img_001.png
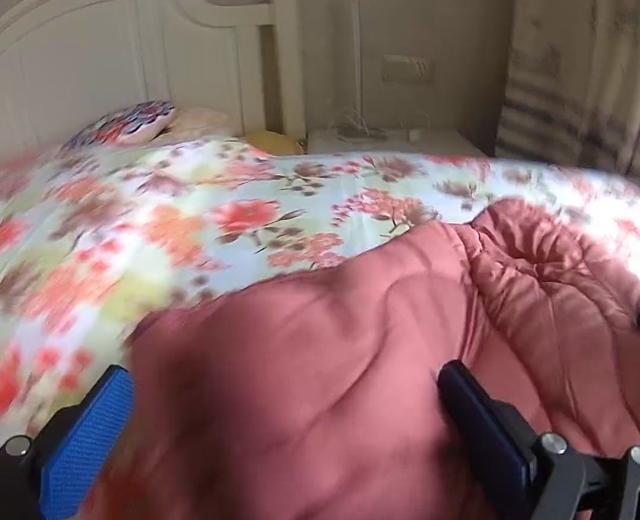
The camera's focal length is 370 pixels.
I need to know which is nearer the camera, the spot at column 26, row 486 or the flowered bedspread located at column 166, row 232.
The spot at column 26, row 486
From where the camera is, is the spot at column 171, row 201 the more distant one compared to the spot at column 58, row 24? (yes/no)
No
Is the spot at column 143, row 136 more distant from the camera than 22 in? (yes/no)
Yes
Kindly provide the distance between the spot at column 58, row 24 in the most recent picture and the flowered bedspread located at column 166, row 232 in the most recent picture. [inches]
48.1 in
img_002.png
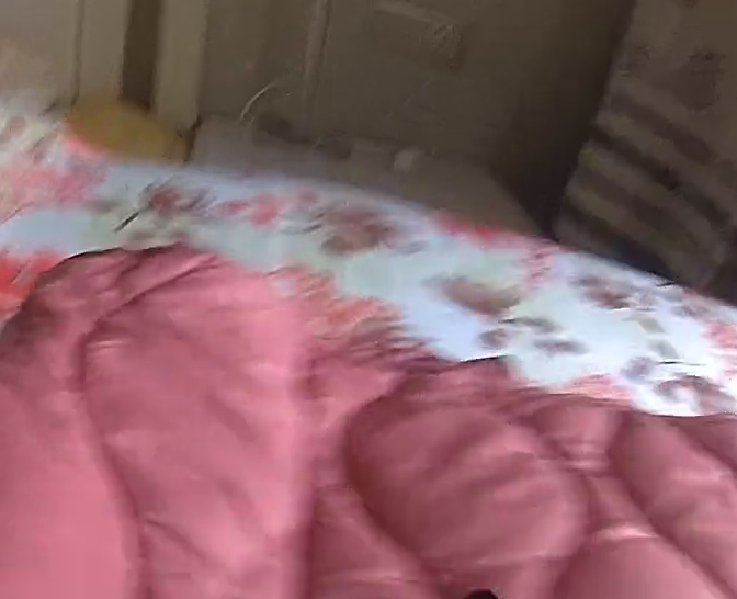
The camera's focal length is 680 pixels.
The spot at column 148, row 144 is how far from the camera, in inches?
37.5 in
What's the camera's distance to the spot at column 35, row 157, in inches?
16.5 in
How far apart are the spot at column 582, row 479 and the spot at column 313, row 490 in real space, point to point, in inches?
3.6 in
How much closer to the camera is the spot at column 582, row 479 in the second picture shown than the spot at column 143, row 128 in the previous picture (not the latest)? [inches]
24.6 in
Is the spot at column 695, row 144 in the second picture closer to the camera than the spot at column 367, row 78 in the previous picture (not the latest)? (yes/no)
Yes
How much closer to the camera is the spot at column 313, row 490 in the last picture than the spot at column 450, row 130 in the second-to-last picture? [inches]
40.3 in
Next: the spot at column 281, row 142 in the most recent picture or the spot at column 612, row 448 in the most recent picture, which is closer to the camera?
The spot at column 612, row 448 in the most recent picture
